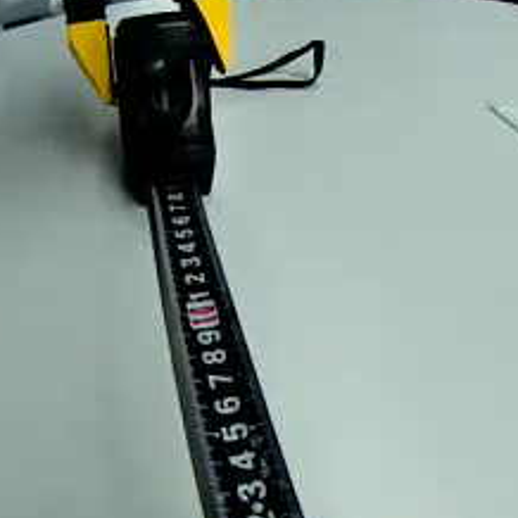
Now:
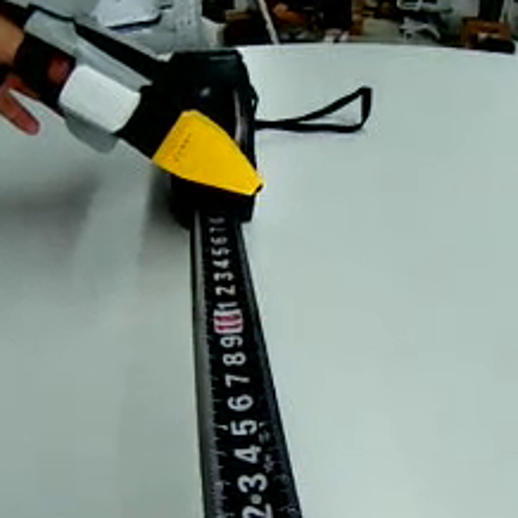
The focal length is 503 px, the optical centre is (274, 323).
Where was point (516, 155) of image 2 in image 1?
[473, 108]
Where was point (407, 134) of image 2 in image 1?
[362, 87]
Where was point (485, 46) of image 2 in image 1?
out of view
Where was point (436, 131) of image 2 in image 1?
[389, 83]
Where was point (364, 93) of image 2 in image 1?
[316, 47]
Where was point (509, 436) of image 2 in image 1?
[488, 411]
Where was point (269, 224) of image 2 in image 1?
[229, 193]
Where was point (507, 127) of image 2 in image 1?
[461, 76]
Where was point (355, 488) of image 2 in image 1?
[346, 476]
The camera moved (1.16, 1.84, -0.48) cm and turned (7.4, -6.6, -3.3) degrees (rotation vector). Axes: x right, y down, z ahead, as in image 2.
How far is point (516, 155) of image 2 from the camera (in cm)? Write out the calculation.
Match in image 1: (473, 108)
Lens distortion: too large to triangulate
Estimated depth ≈ 33.8 cm
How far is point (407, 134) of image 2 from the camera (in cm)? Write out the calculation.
Match in image 1: (362, 87)
Lens distortion: too large to triangulate
Estimated depth ≈ 36.1 cm
